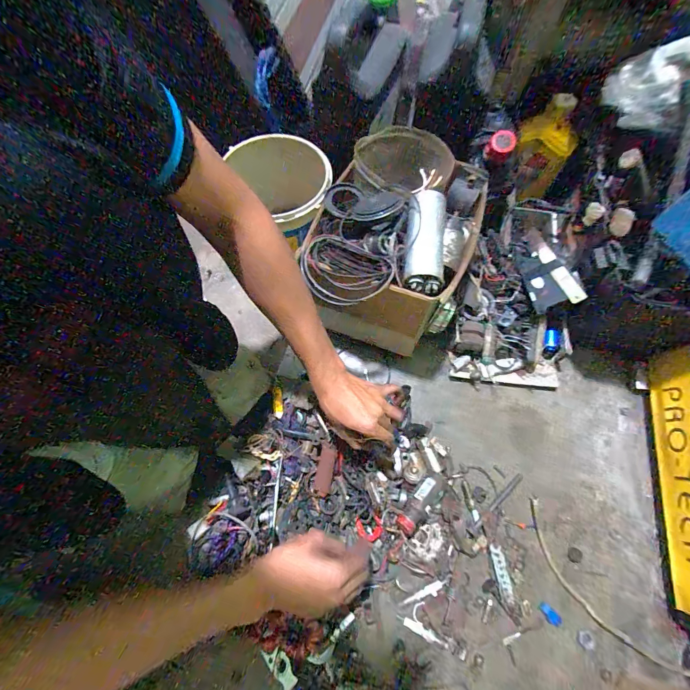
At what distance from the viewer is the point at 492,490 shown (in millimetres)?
524

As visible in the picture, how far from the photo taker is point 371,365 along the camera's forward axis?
597 mm

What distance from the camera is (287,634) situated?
43.2cm

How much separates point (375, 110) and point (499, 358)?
0.496m

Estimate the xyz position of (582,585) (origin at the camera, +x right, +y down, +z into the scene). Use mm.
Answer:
(358, 362, 485)

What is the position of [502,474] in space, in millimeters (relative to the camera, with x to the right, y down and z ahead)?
(262, 215, 536)

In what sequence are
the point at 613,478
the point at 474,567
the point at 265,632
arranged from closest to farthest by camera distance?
the point at 265,632 < the point at 474,567 < the point at 613,478

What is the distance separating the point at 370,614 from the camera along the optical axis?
46.2 cm

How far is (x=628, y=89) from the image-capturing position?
43.3 centimetres

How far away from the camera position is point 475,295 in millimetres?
572

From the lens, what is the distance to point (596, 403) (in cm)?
57.0

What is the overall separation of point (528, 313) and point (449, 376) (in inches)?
6.74

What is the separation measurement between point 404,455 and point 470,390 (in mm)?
170

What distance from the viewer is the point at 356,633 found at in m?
0.451

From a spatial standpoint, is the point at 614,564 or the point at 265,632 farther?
the point at 614,564

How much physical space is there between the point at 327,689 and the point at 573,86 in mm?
909

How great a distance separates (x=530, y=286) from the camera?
55.4 centimetres

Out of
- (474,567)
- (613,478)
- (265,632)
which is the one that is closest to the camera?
(265,632)

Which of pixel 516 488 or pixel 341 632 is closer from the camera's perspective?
pixel 341 632

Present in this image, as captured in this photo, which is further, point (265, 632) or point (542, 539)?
point (542, 539)

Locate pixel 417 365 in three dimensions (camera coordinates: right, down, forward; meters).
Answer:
(0.132, 0.037, 0.582)

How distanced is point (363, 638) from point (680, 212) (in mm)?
689

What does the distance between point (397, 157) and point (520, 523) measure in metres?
0.623
